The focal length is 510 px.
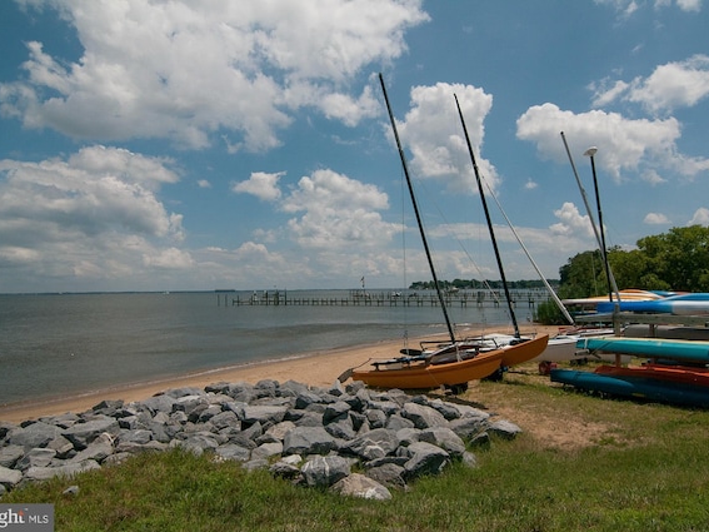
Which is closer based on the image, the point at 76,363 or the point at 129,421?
the point at 129,421

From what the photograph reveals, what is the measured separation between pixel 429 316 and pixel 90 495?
69.3 metres

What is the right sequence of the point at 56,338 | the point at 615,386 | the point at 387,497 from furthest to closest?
1. the point at 56,338
2. the point at 615,386
3. the point at 387,497

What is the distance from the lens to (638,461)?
7231mm

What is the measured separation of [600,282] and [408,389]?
3339cm

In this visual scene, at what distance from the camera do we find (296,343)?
37431 mm

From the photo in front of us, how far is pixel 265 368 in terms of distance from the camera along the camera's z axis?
24.1m

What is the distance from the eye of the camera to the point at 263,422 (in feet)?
31.8

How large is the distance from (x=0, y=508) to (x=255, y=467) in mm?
2797

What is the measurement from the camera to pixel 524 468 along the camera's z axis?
7219 millimetres

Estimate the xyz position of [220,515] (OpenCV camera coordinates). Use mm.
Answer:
(-1335, 2490, 5160)

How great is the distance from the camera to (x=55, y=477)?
6413 millimetres

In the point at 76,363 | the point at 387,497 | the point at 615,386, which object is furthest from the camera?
the point at 76,363

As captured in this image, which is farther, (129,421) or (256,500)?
(129,421)

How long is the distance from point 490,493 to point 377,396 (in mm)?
6518

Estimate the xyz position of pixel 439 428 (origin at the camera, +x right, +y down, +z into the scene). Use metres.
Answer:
(1.43, 2.73, 8.57)

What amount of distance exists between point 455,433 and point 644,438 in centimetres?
325

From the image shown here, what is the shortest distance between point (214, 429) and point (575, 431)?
22.1ft

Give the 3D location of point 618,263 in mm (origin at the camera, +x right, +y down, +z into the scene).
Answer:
(19934, -168, 38213)

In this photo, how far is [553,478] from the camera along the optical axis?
6.66m

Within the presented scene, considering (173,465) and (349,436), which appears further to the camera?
(349,436)

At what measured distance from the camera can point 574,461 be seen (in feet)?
25.1

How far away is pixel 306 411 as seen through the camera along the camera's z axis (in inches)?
402
